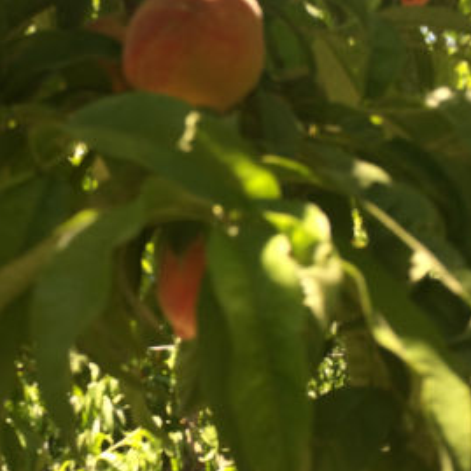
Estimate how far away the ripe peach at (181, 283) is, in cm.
43.1
